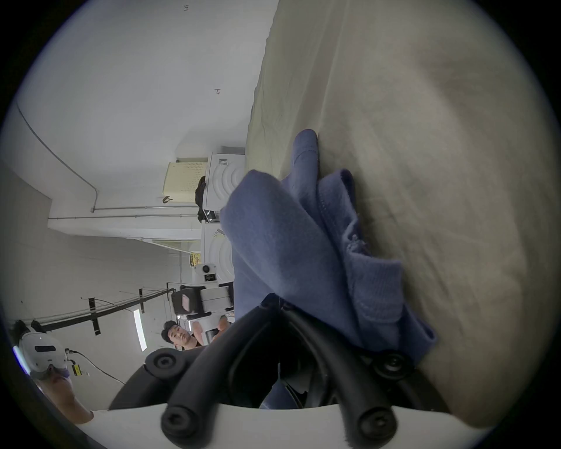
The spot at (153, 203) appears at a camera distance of 1.9 metres.
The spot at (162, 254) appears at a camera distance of 3.0 metres.
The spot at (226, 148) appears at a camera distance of 1.5 metres.
